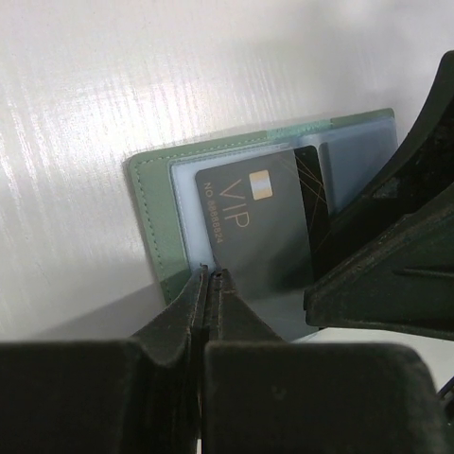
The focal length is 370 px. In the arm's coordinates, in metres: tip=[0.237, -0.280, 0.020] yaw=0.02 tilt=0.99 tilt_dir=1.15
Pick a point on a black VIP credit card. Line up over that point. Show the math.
Black VIP credit card: pixel (263, 202)
Where the gripper would land: (205, 275)
Offset right in the picture ~ 0.023 m
Offset up in the picture ~ 0.032 m
Picture right, in the arm's axes = (cos(yaw), sin(yaw)) = (cos(0.02), sin(0.02)) = (1.000, 0.020)
Picture up, in the arm's axes = (-sin(yaw), cos(yaw)) = (-0.020, 1.000)
Move = offset right * picture right + offset up * picture up = 0.023 * (1.000, 0.020) + 0.032 * (-0.020, 1.000) = (0.022, 0.032) m
Goal = tip + move = (0.237, -0.280) + (0.022, 0.032) = (0.259, -0.248) m
Distance to move = sqrt(0.022**2 + 0.032**2) = 0.039 m
Already lined up (within 0.02 m)? 0.039 >= 0.02, so no
